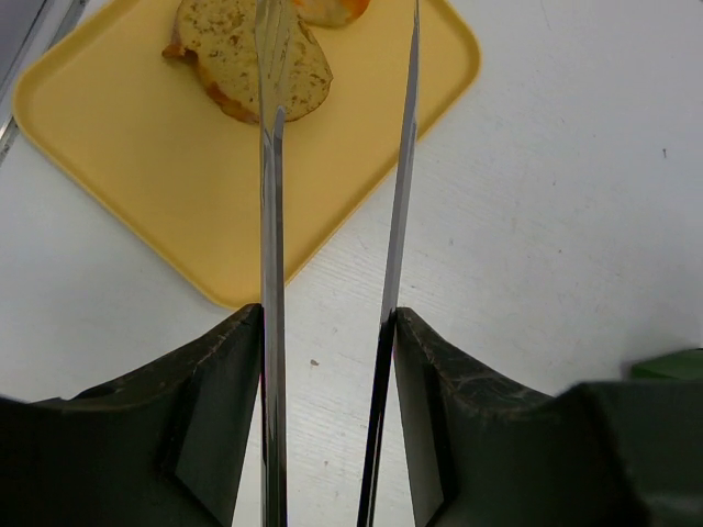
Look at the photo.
### Do I correct left or right to get aligned with the bread at (x=213, y=30)?
left

### Should you shift left or right to be lined up with the yellow tray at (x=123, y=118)?
left

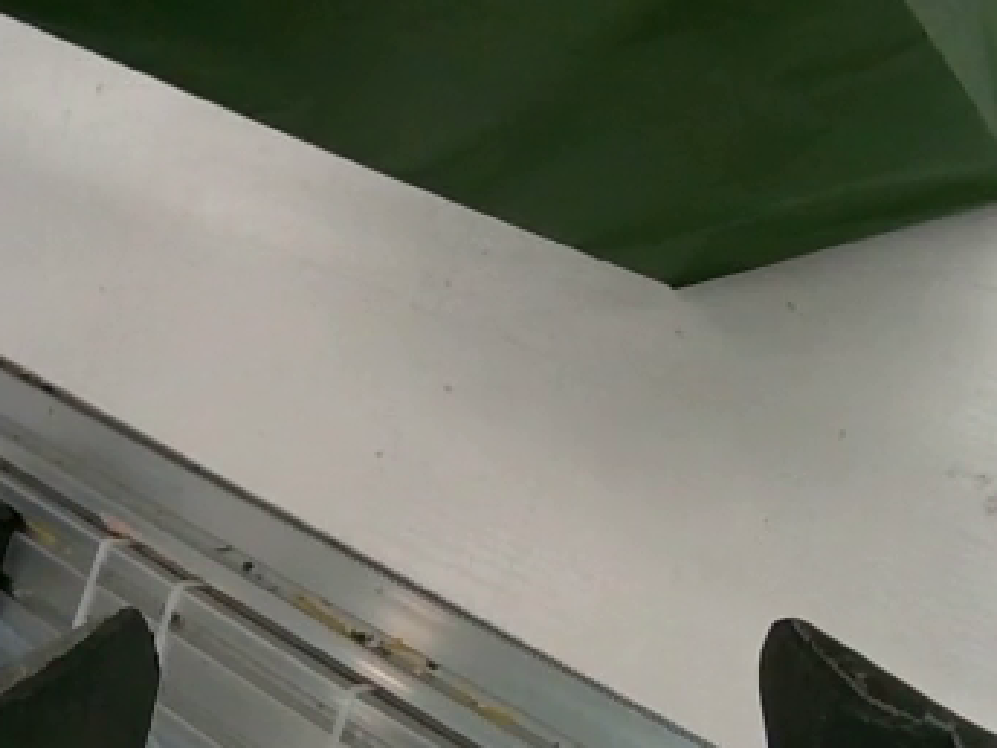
### Do I correct left or right to get aligned with the dark green paper bag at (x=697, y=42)?
right

